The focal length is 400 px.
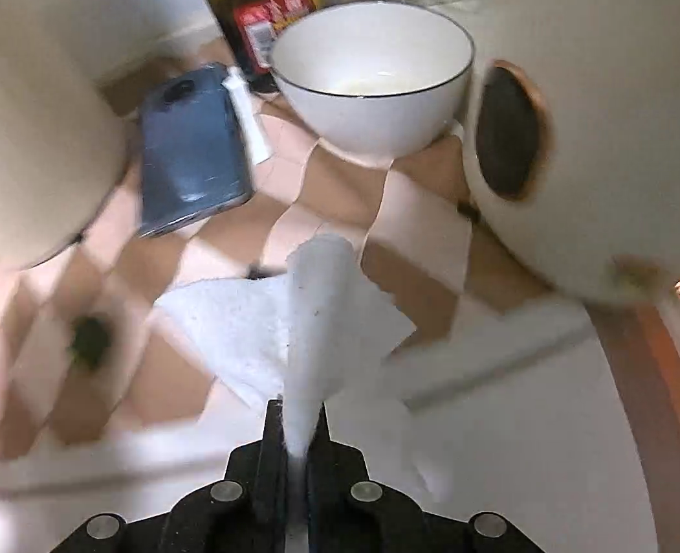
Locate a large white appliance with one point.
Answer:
(641, 85)

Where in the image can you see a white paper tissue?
[318,324]

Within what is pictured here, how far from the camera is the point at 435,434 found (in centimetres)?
15.9

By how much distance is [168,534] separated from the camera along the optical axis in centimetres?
5.4

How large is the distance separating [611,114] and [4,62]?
27.3cm

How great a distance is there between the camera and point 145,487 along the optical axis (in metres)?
0.16

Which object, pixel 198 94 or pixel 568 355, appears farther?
pixel 198 94

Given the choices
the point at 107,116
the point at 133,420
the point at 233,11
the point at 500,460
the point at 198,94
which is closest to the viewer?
the point at 500,460

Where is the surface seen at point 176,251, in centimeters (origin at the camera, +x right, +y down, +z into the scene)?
(-9.4, -1.5, 21.8)

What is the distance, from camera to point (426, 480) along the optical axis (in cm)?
15.0

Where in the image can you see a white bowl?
(372, 72)

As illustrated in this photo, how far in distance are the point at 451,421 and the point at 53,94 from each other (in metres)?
0.28

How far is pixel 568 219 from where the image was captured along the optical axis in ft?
0.47

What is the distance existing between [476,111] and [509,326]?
0.342 feet

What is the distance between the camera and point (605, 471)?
14.0cm

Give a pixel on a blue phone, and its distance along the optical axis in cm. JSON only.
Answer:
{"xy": [191, 149], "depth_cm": 24.8}

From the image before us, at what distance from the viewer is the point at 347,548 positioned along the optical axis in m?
0.06

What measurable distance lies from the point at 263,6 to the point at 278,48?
39 mm

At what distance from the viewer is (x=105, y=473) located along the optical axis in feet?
0.54

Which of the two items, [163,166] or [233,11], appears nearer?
[233,11]

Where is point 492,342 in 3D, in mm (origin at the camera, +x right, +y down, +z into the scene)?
(71, 29, 173)
